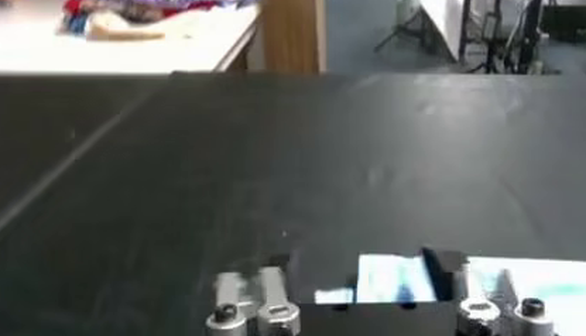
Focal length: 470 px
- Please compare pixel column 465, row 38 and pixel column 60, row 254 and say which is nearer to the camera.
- Pixel column 60, row 254.
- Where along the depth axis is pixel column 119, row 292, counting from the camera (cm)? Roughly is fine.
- 26 cm.
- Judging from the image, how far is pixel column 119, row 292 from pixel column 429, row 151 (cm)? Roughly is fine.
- 25 cm.
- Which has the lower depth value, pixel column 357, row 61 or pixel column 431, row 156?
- Pixel column 431, row 156.
